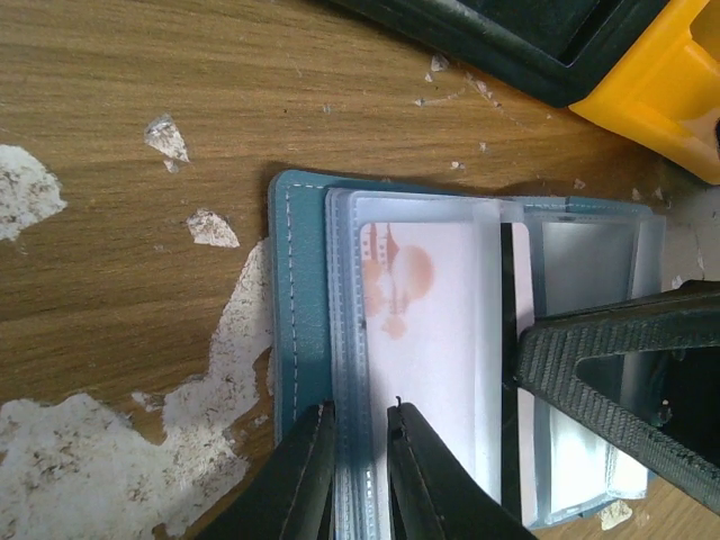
[INFO] can see the whitish card: 1
[INFO] card holder in view: 1
[INFO] point (264, 110) distance to camera: 9.7 cm
[INFO] point (267, 101) depth (from camera): 9.7 cm
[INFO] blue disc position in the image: Blue disc not found
